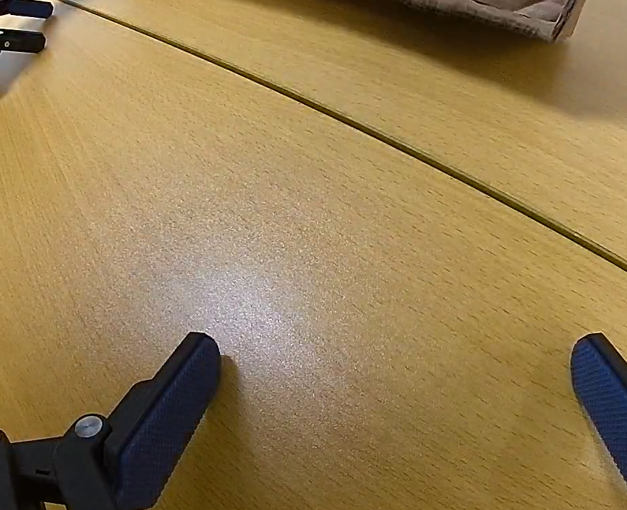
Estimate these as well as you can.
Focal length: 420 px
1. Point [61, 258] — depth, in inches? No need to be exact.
6 inches
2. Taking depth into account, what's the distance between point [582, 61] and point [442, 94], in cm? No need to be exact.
9 centimetres
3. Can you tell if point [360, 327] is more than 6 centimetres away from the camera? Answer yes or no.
yes
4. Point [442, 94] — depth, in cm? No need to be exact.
17 centimetres
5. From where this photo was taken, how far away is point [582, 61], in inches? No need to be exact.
7 inches
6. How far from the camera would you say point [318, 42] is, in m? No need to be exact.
0.20 metres
